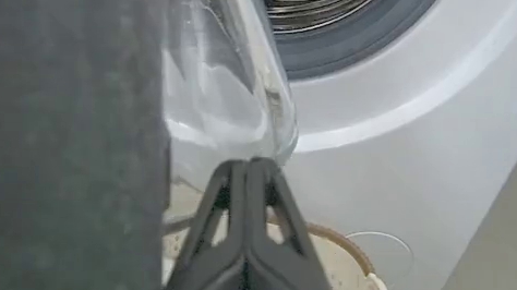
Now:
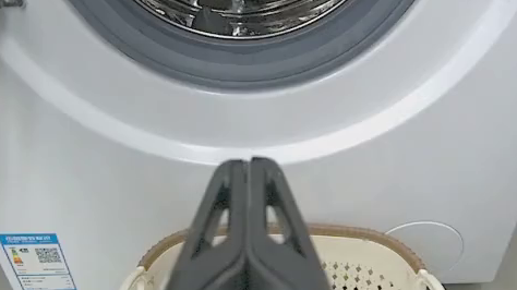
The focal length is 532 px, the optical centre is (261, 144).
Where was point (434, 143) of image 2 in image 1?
[404, 160]
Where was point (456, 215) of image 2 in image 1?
[411, 232]
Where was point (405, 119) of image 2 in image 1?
[382, 132]
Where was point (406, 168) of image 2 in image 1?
[374, 178]
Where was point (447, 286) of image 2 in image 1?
out of view
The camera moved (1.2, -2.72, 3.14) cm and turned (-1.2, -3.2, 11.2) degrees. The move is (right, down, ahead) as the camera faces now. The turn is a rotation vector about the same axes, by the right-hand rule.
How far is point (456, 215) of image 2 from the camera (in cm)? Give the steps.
Match in image 1: (411, 232)
Lens distortion: small
Corrected for the turn = (411, 232) rotated by (1.2, 3.2, -11.2) degrees = (456, 188)
Shift in y = 188 - 215 = -27 px
Pixels from centre = 188 - 144 = 44 px
Depth = (focal length * move down - pixels from centre * move ahead) / shift = (532 * (-2.72) - 44 * 3.14) / (-27) = (-1447.04 - 138.16) / (-27) = -1585.2 / (-27) = 58.7 cm
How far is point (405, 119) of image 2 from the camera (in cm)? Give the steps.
Match in image 1: (382, 132)
Lens distortion: small
Corrected for the turn = (382, 132) rotated by (1.2, 3.2, -11.2) degrees = (408, 94)
Shift in y = 94 - 119 = -25 px
Pixels from centre = 94 - 144 = -50 px
Depth = (focal length * move down - pixels from centre * move ahead) / shift = (532 * (-2.72) - (-50) * 3.14) / (-25) = (-1447.04 - (-157)) / (-25) = -1290.04 / (-25) = 51.6 cm
